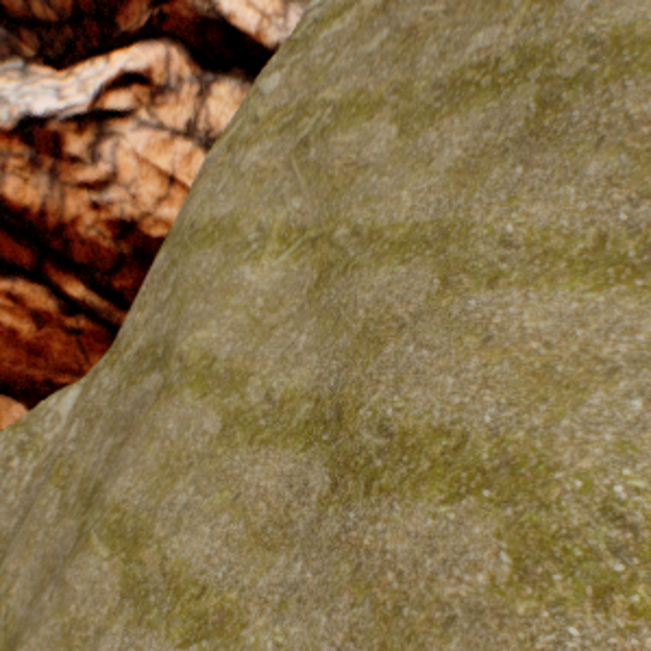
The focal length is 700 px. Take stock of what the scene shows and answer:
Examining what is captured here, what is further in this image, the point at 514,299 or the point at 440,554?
the point at 514,299

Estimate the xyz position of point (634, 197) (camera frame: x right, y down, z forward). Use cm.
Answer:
(363, -142, 851)

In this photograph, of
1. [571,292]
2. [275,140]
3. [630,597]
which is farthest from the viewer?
[275,140]

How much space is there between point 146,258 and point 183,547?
13.8m

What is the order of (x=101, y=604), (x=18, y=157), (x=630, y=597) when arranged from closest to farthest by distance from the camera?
(x=630, y=597) < (x=101, y=604) < (x=18, y=157)

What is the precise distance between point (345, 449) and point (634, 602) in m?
4.26

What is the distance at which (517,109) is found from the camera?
11046mm

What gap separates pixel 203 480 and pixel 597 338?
20.4ft

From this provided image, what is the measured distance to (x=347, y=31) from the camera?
1724 cm

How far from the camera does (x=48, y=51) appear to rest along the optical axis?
915 inches

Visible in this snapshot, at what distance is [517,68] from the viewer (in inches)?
456

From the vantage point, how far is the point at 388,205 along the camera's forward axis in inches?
472

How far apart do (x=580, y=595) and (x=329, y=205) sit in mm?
9247

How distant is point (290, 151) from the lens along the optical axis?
1591 centimetres

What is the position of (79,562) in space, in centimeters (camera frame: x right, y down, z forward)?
(-435, 422, 1181)

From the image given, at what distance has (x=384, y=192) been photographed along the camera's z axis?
1234cm

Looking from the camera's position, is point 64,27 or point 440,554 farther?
point 64,27

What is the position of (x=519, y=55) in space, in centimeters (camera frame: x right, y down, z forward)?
(302, -404, 1172)

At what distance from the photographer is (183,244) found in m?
17.1

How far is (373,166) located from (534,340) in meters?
6.14

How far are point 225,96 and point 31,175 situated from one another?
20.5 feet

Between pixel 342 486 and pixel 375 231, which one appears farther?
pixel 375 231

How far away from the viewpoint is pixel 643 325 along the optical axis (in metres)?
7.31
